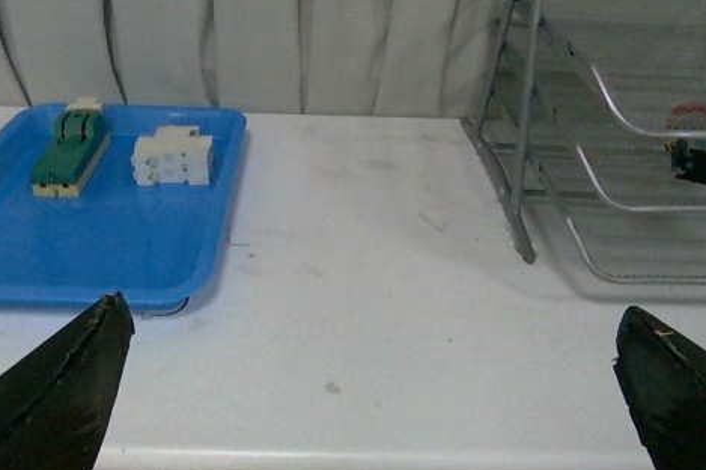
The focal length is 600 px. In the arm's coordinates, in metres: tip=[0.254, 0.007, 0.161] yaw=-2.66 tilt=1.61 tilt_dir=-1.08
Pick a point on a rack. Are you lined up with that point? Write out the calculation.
Rack: at (616, 113)
Going straight down, the gripper lands: below the image
Error right in the image ≈ 0.191 m
Error up in the image ≈ 0.278 m
Image right, in the arm's axes = (cos(yaw), sin(yaw)) = (cos(-2.66), sin(-2.66)) = (-0.886, -0.463)
Image up, in the arm's axes = (-sin(yaw), cos(yaw)) = (0.463, -0.886)
Move = error right · image right + error up · image up = 0.191 · (-0.886, -0.463) + 0.278 · (0.463, -0.886) = (-0.041, -0.335) m
New position = tip + move = (0.254, 0.007) + (-0.041, -0.335) = (0.213, -0.328) m
Length of the move = √((-0.041)² + (-0.335)²) = 0.337 m
Lined up (within 0.02 m)? 0.337 ≥ 0.02, so no
